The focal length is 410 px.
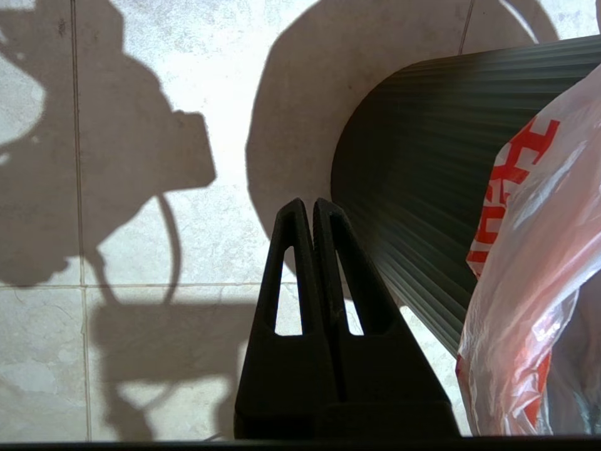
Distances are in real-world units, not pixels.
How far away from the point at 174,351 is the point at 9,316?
14.2cm

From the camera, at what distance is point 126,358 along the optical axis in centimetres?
36.3

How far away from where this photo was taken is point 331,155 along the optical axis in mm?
358

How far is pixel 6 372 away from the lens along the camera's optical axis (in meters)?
0.334

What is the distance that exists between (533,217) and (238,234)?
0.270m

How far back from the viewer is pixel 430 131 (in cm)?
24.8

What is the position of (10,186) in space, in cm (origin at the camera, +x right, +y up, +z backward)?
(-21.6, 2.9, -28.6)

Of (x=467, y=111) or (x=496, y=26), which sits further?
(x=496, y=26)

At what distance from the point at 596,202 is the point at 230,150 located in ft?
0.873

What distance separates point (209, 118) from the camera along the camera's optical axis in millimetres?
315

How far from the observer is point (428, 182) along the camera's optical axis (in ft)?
0.776

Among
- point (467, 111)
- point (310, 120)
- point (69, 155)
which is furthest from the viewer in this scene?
point (310, 120)

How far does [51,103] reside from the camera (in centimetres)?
27.7

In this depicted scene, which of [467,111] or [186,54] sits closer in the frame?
[467,111]

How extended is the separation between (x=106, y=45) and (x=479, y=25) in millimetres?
307

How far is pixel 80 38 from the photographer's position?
0.885ft

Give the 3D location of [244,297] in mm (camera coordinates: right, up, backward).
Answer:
(-54, -67, -380)
